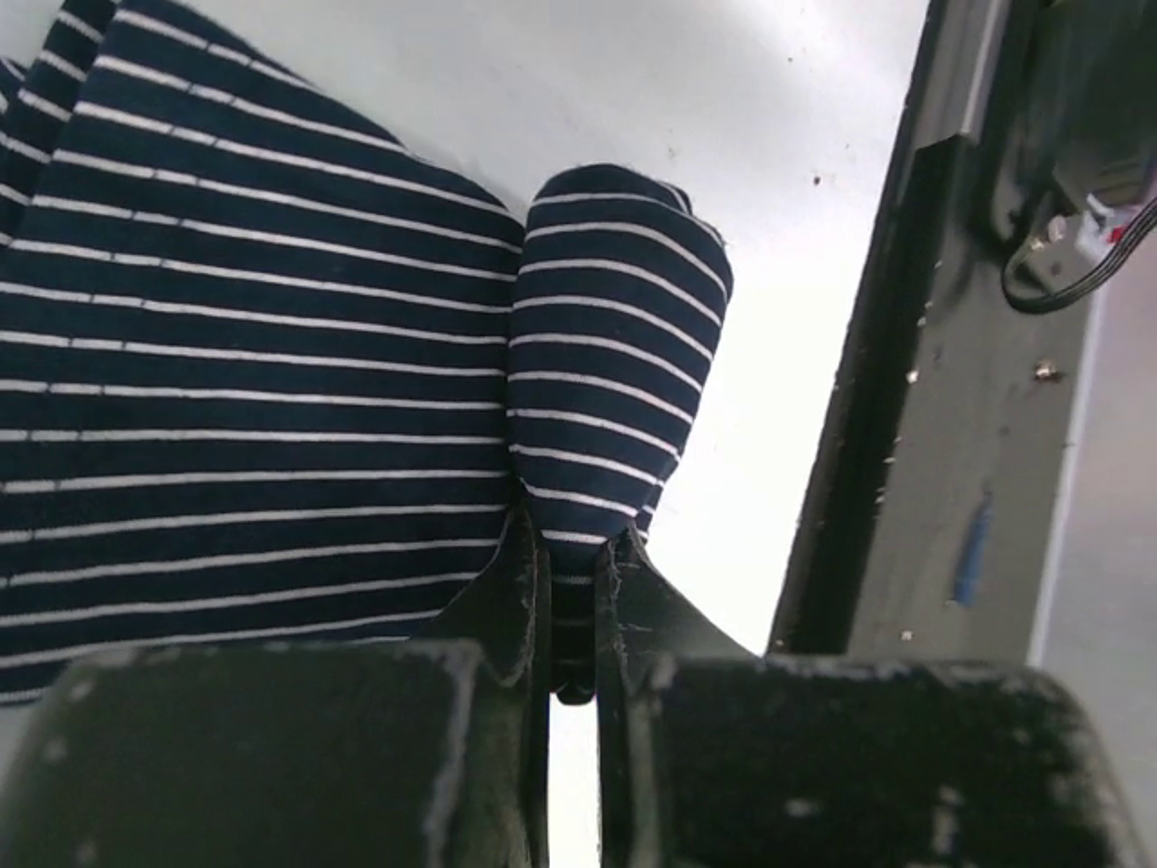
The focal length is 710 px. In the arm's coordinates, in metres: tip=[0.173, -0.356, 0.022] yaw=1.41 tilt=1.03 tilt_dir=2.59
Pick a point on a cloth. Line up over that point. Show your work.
Cloth: pixel (286, 344)
Where the gripper would land: (575, 523)
Error right in the picture: about -0.056 m
Error up in the picture: about 0.034 m
Picture right, in the arm's axes = (cos(yaw), sin(yaw)) = (cos(1.41), sin(1.41)) = (0.160, 0.987)
Picture up, in the arm's axes = (-sin(yaw), cos(yaw)) = (-0.987, 0.160)
Move = error right * picture right + error up * picture up = -0.056 * (0.160, 0.987) + 0.034 * (-0.987, 0.160) = (-0.043, -0.050) m
Target = tip + move = (0.173, -0.356) + (-0.043, -0.050) = (0.130, -0.406) m
Length of the move = sqrt((-0.043)^2 + (-0.050)^2) = 0.066 m
Lined up before moving (within 0.02 m)? 0.066 >= 0.02, so no
